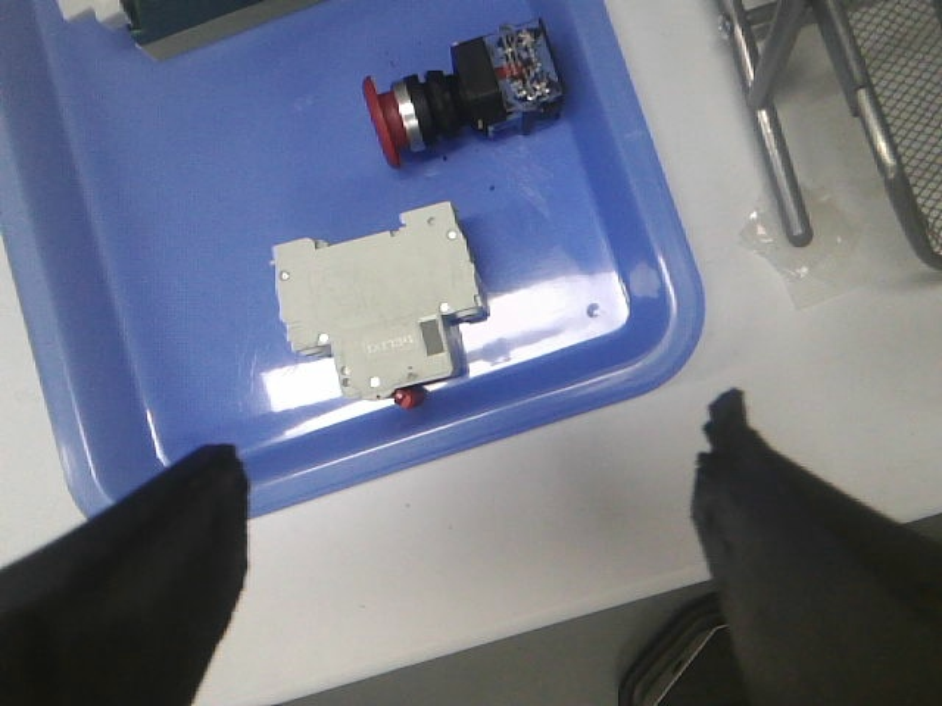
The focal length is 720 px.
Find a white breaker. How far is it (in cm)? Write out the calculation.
Position in the image: (379, 302)
Opposite edges: (288, 339), (482, 289)
Span in the image = √((482 − 288)² + (339 − 289)²) = 200 px
Actual span ≈ 7.8 cm
Distance from the camera = focal length × actual span ÷ span in the image = 720 × 7.8 ÷ 200 = 28.1 cm
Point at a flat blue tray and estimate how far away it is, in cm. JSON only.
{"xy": [618, 191], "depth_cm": 29.6}
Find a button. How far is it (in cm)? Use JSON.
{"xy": [464, 90], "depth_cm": 28.9}
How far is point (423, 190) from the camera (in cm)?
31.9
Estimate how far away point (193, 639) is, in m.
0.090
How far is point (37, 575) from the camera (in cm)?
7.0
